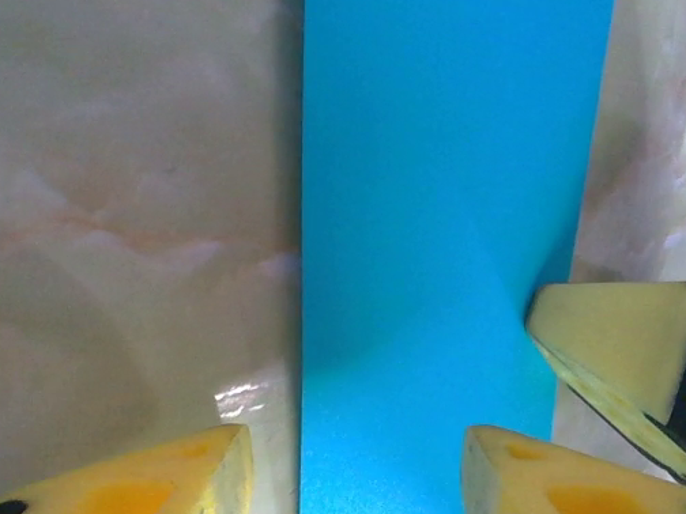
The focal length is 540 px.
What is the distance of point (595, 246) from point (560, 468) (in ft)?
0.379

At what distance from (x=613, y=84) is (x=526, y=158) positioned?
4.7 cm

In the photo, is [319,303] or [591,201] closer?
[319,303]

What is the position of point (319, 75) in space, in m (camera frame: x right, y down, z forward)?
(-0.004, -0.032, 0.093)

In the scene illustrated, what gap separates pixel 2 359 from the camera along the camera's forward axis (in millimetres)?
73

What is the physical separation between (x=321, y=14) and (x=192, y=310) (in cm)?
5.5

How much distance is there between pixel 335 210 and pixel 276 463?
52mm

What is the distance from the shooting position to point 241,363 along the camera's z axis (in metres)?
0.097

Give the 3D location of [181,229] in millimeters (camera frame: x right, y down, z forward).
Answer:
(-25, -4, 84)

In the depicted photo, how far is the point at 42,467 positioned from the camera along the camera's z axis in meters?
0.079

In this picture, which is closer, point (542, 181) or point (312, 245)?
point (312, 245)

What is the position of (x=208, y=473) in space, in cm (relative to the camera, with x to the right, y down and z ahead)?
(-1.9, 3.0, 7.4)

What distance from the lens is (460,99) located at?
0.116 meters

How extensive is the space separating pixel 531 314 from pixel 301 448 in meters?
0.077

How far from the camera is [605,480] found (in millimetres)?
71

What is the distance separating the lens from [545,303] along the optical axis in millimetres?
147

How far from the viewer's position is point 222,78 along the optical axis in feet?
0.272

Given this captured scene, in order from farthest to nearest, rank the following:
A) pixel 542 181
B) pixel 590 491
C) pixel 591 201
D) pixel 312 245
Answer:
pixel 591 201 → pixel 542 181 → pixel 312 245 → pixel 590 491

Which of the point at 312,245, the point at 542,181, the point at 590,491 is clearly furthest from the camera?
the point at 542,181

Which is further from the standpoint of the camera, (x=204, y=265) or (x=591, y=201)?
(x=591, y=201)

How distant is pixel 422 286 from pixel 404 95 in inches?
1.67

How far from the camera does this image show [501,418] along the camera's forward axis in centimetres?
15.6

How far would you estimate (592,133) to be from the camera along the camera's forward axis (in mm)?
154
